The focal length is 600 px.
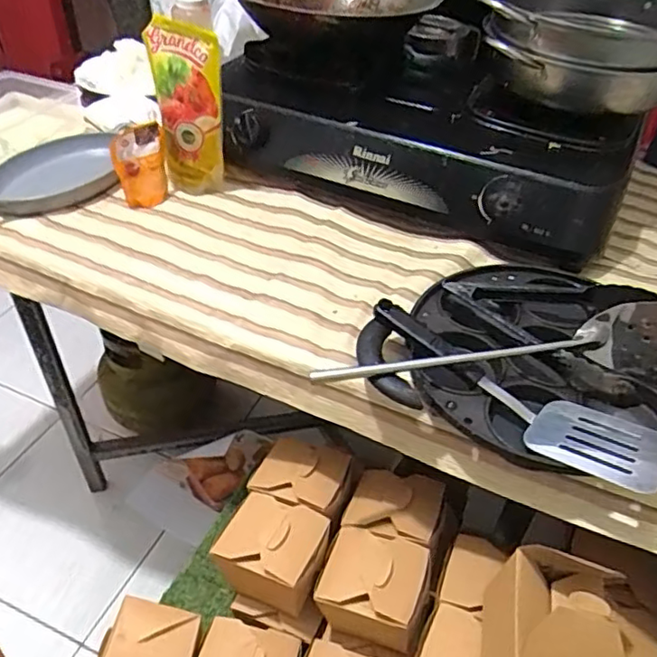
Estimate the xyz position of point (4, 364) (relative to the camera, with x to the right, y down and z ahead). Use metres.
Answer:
(-0.871, 0.097, 1.649)

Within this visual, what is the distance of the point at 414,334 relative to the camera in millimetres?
572

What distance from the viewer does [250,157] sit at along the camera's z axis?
2.774 ft

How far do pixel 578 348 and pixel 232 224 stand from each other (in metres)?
0.46

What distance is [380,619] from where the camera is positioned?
1.876 feet

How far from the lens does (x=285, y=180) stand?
2.760ft

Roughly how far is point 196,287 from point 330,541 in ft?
1.04

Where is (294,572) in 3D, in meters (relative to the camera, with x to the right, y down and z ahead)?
(-0.034, 0.240, 0.595)

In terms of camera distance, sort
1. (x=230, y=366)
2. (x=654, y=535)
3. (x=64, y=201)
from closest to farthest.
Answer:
(x=654, y=535) < (x=230, y=366) < (x=64, y=201)

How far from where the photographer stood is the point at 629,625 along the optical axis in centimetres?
55.7

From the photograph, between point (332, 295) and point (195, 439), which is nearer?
point (332, 295)

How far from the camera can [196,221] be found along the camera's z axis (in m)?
0.79

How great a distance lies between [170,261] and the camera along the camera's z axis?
2.409ft

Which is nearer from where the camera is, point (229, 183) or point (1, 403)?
point (229, 183)

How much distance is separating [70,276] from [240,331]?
0.729 feet

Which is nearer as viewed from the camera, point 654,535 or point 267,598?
point 654,535

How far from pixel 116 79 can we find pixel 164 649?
879 millimetres

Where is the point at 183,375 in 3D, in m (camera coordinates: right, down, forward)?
(-0.316, 0.102, 1.323)

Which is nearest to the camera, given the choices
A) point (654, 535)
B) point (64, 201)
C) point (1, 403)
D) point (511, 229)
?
point (654, 535)

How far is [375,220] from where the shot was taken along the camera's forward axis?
794 millimetres

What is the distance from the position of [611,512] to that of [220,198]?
614 mm

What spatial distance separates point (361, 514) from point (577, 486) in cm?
23.2

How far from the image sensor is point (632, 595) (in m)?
0.58
